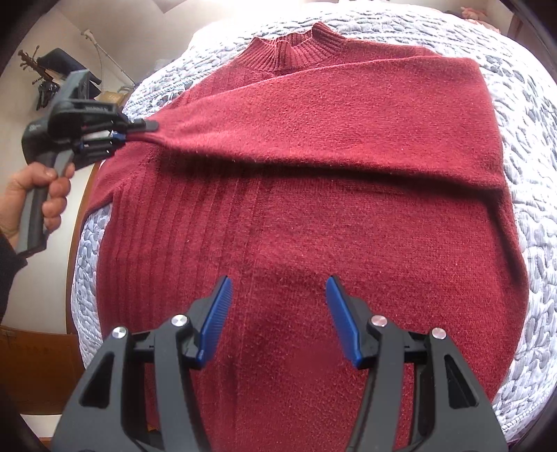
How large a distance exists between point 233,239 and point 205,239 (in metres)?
0.029

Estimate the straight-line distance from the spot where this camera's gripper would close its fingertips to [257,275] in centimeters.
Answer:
3.3

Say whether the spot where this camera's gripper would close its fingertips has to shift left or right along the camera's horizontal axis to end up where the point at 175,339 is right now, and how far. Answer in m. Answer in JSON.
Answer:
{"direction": "left", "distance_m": 0.040}

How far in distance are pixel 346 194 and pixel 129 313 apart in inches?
10.36

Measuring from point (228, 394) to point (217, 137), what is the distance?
247mm

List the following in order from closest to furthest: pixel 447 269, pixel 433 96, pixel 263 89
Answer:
1. pixel 447 269
2. pixel 433 96
3. pixel 263 89

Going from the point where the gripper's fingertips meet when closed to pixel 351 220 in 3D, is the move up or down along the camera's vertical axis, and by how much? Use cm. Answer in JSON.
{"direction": "up", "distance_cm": 4.1}

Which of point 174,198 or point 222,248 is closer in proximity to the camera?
point 222,248

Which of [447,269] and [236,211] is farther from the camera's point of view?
[236,211]

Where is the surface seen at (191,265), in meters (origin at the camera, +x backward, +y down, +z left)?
(-0.178, 0.034, 0.078)

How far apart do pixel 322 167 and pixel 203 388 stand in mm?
227

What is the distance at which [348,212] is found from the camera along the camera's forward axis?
14.8 centimetres

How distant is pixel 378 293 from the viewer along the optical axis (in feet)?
0.410

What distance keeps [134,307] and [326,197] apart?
0.233m

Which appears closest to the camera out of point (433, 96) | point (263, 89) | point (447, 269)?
point (447, 269)

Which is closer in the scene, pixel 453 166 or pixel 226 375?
pixel 453 166

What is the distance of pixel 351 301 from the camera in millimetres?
91

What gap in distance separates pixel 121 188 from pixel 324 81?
0.287m

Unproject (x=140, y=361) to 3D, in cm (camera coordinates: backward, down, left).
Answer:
(-6.1, 5.5, 5.7)

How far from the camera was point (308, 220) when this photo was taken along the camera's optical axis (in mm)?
157

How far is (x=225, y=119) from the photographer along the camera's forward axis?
207mm

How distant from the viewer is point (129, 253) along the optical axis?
0.687 feet

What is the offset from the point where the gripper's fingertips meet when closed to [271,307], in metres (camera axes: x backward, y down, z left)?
(-0.017, 0.021, 0.007)

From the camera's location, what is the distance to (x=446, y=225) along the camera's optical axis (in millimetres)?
119

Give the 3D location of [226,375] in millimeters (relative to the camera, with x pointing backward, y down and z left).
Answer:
(-145, 125, 45)

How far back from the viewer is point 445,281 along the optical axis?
0.109m

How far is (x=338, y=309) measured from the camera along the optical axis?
0.093 metres
